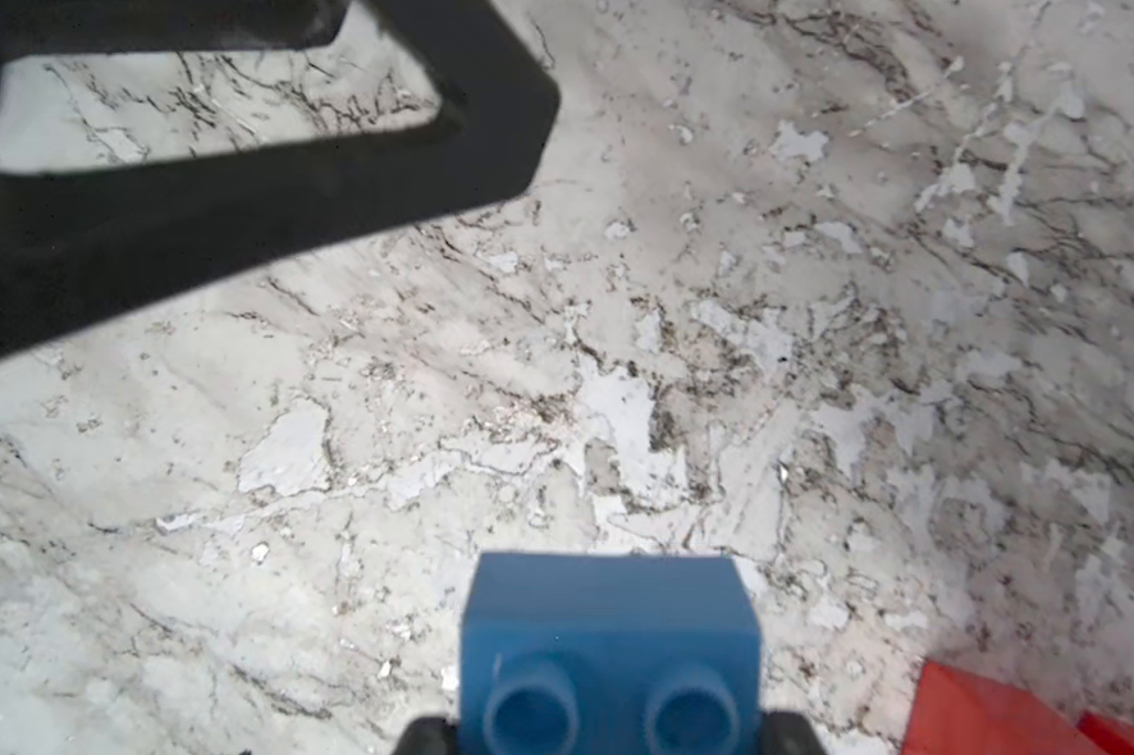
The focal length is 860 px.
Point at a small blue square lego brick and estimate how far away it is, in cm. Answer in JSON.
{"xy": [607, 648], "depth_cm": 8.4}
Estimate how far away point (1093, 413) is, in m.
0.250
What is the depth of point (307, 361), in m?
0.247
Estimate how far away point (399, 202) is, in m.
0.091
